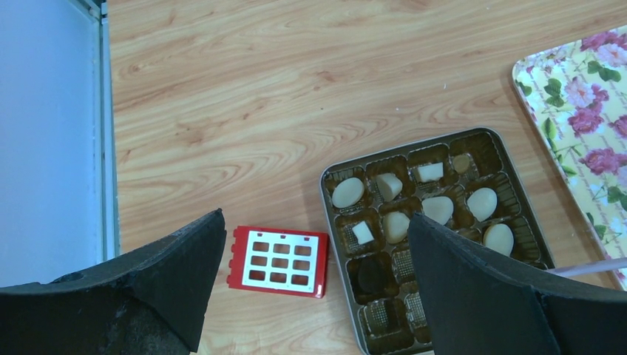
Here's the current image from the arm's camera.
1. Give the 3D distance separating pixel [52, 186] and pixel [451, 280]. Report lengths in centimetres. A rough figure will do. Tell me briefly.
The distance is about 47 centimetres.
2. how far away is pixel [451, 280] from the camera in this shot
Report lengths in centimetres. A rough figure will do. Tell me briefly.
Roughly 10 centimetres.
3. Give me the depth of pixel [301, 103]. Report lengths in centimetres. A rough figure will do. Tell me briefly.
The depth is 40 centimetres.
